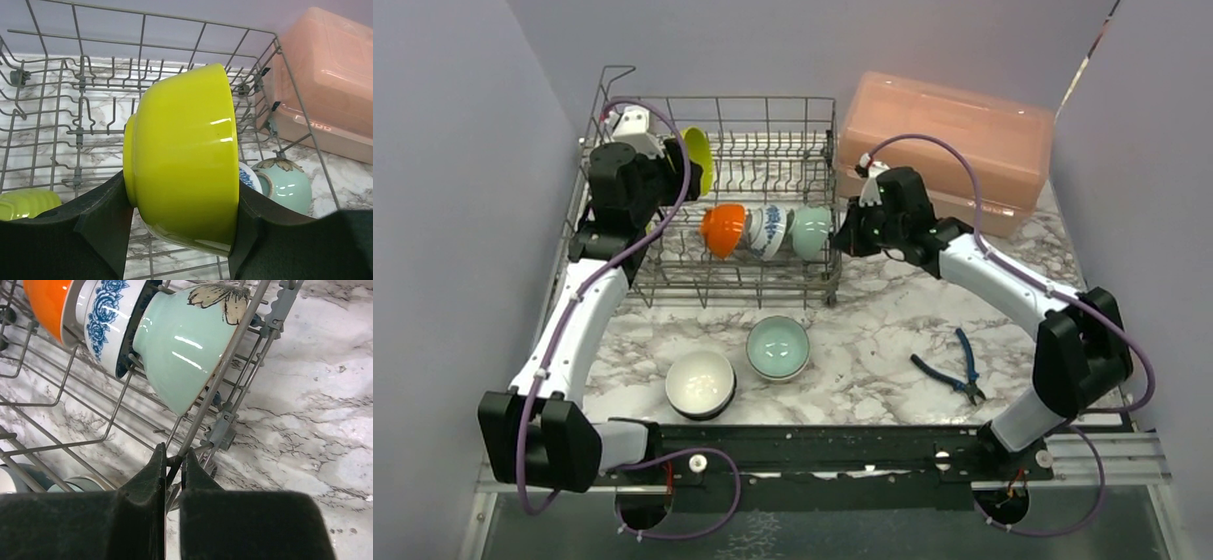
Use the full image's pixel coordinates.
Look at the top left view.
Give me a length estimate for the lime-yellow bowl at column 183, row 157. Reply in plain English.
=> Around 86 millimeters long.
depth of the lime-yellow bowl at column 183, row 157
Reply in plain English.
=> Roughly 92 millimeters.
